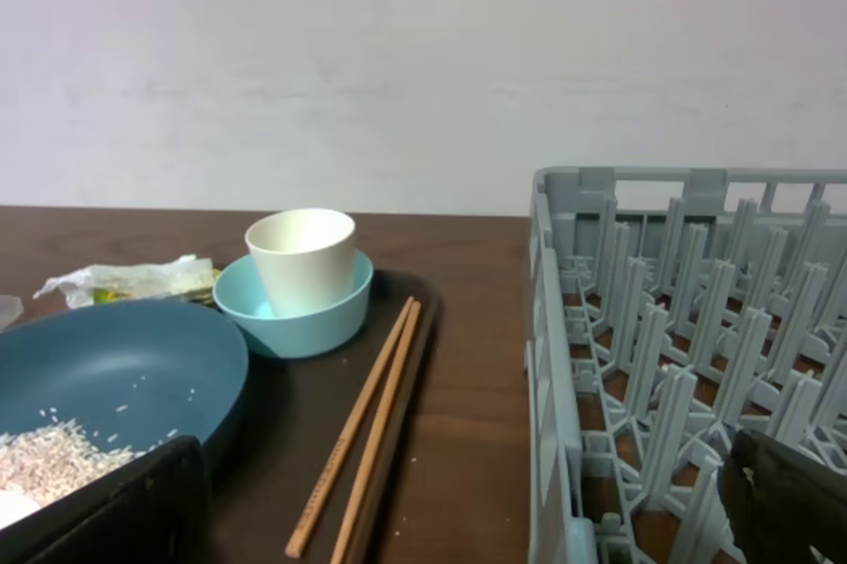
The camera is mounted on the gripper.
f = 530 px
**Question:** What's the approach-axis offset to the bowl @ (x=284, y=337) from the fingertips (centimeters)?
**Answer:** approx. 24.7 cm

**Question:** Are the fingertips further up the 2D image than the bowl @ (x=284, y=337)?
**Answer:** no

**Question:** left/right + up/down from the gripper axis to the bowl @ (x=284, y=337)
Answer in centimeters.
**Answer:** 12.2 cm left, 11.3 cm down

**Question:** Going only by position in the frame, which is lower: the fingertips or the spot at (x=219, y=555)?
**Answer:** the spot at (x=219, y=555)

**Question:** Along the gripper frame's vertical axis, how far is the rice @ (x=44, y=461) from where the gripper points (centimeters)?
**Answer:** 14.6 cm down

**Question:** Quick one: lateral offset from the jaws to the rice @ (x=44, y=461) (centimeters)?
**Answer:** 24.0 cm left

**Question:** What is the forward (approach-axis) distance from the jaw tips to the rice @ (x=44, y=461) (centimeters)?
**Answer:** approx. 15.8 cm

